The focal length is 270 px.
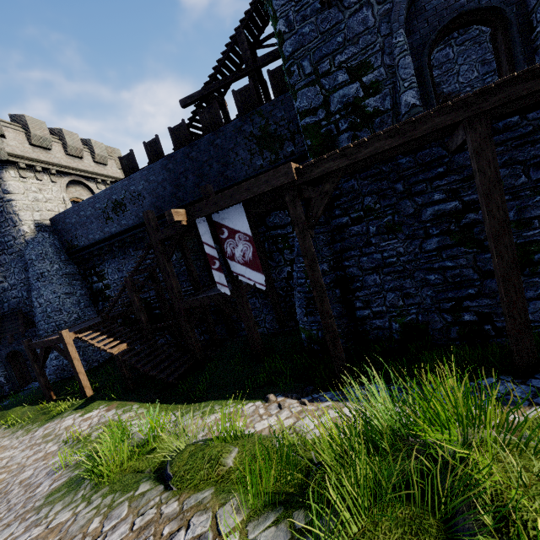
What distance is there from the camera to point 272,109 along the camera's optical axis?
11523 mm

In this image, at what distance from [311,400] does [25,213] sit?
65.6 feet

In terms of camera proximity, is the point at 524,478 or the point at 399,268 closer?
the point at 524,478

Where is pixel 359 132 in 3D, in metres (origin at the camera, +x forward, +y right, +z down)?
(8.55, 2.85, -4.37)

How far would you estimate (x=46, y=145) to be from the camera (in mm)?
18297

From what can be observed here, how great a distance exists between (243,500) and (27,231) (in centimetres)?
2083

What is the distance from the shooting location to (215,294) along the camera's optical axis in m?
10.8

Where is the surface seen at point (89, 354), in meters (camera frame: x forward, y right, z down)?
(17.00, -11.40, 5.34)

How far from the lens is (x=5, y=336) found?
16.9m

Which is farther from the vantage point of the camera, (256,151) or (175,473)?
(256,151)

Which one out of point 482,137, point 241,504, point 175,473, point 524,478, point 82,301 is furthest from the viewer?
point 82,301

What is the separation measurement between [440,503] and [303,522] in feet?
3.37

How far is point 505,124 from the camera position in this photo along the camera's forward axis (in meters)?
6.86

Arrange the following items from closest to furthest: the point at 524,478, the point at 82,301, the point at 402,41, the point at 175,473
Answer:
1. the point at 524,478
2. the point at 175,473
3. the point at 402,41
4. the point at 82,301

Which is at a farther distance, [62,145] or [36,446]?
[62,145]

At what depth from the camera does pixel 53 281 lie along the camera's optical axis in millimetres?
16688

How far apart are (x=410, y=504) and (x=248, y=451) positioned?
219 cm

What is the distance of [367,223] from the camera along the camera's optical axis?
8.55m

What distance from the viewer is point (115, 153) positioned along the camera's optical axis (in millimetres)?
24969

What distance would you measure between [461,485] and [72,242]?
70.2 feet

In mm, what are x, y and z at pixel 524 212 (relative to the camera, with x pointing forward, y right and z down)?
(6812, 6419, -1458)

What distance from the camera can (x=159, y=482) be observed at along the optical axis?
3.82m

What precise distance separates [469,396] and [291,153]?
11.0 m
